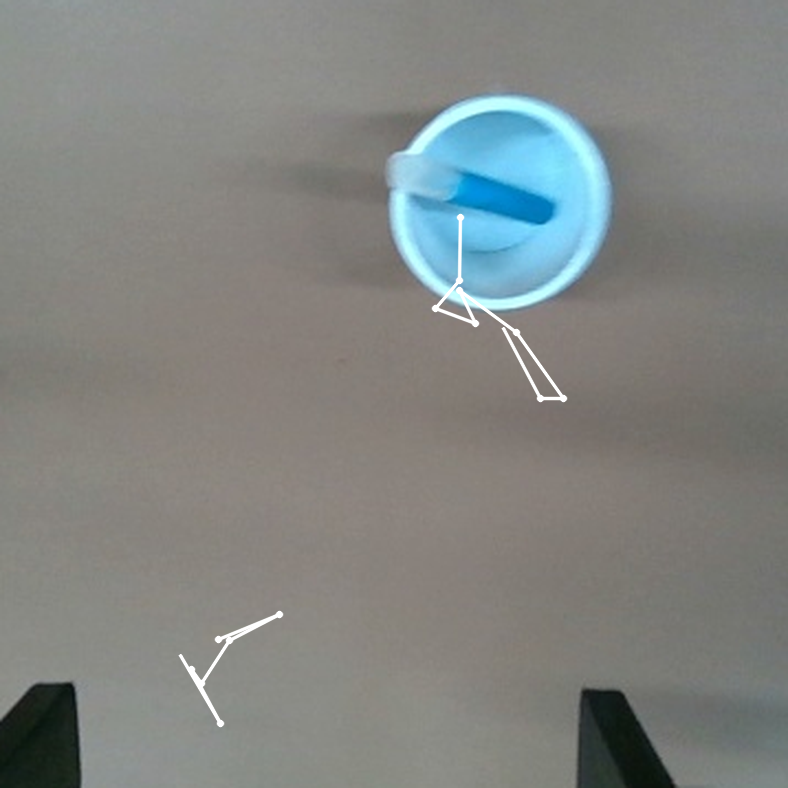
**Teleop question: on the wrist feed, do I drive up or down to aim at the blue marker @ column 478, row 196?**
up

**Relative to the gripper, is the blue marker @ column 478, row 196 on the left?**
no

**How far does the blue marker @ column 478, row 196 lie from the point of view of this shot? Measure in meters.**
0.383

